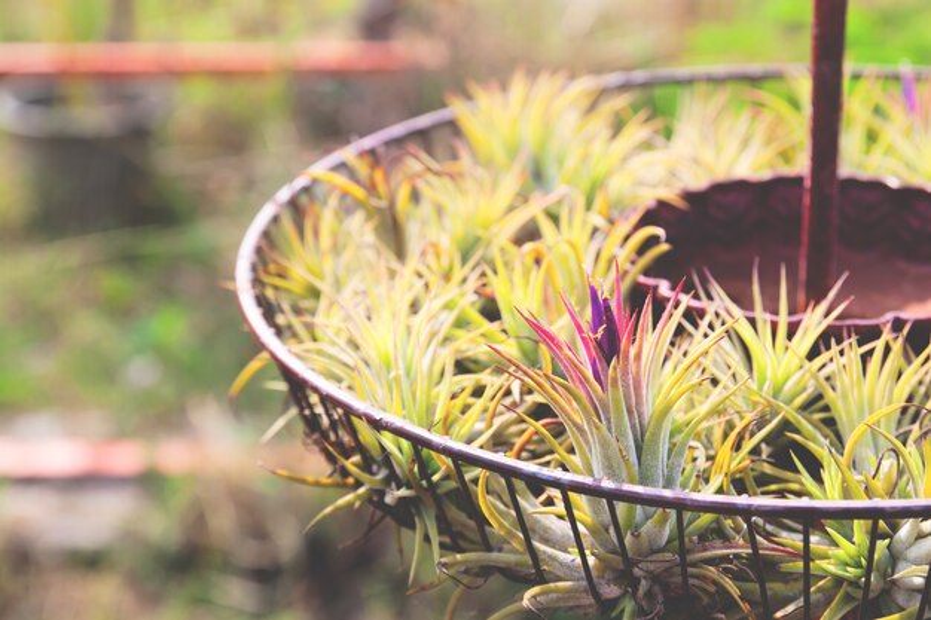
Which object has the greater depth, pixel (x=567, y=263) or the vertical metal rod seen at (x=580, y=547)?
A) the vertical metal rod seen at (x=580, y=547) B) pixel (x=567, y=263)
B
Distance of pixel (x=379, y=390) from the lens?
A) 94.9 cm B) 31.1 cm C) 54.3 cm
A
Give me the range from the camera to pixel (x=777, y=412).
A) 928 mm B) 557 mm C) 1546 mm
A
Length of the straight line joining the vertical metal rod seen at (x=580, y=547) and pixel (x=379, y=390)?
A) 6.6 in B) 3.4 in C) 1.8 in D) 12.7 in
A
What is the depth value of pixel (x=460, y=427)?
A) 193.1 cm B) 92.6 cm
B
